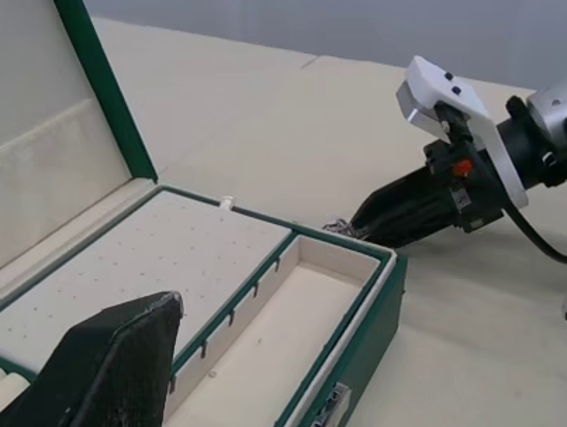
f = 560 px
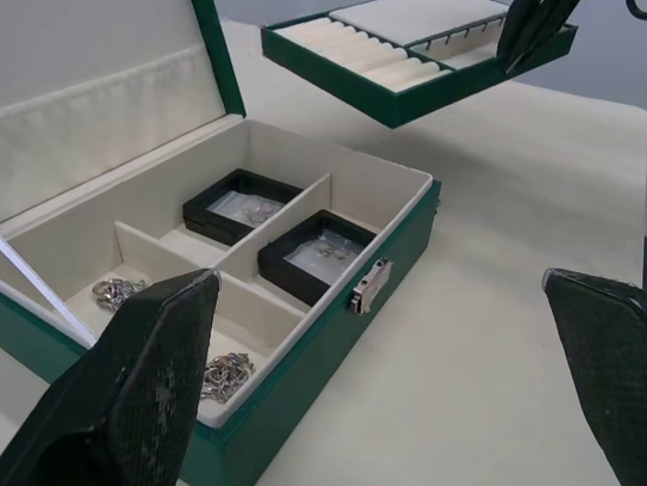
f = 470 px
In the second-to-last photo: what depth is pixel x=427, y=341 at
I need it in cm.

32.3 cm.

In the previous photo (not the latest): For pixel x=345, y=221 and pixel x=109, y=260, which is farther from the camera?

Pixel x=345, y=221.

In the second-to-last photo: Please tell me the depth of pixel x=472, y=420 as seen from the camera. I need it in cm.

27.5 cm.

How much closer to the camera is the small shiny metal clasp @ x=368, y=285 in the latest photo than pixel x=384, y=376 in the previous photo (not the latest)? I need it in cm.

7.0 cm.

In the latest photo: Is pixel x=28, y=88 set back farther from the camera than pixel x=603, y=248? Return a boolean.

False

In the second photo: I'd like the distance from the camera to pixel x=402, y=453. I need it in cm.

22.7 cm.

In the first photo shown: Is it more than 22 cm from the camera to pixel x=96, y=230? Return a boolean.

True

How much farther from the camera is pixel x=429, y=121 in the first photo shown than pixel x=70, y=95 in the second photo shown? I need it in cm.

4.6 cm.

